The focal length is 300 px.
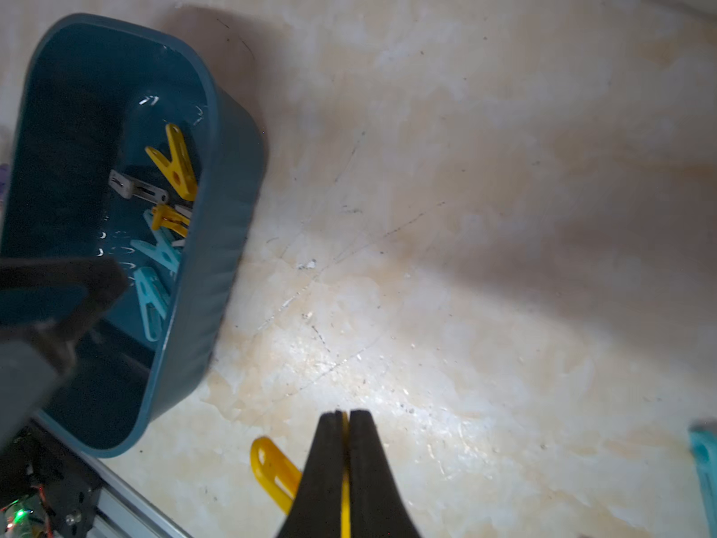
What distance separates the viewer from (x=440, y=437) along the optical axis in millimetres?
194

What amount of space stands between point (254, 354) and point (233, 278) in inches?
2.22

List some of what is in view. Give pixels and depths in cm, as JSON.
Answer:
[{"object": "yellow clothespin", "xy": [275, 467], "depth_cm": 9.4}]

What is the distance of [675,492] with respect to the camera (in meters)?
0.165

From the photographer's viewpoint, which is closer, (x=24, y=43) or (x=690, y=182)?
(x=690, y=182)

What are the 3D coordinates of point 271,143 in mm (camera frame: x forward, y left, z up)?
(214, 64, 85)

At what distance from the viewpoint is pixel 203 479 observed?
0.244 metres

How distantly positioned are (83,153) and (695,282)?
39.8 cm

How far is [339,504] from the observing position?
6.3 centimetres

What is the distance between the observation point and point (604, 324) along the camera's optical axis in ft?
0.556

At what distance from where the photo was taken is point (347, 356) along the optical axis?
0.207m

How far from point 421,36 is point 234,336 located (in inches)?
9.06

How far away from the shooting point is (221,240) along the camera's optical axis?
0.182 metres

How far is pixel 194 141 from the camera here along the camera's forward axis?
22.4cm

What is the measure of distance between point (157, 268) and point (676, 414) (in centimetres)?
34.4

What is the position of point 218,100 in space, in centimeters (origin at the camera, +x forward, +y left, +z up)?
(15.0, 7.2, 8.1)

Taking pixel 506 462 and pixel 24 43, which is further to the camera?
pixel 24 43
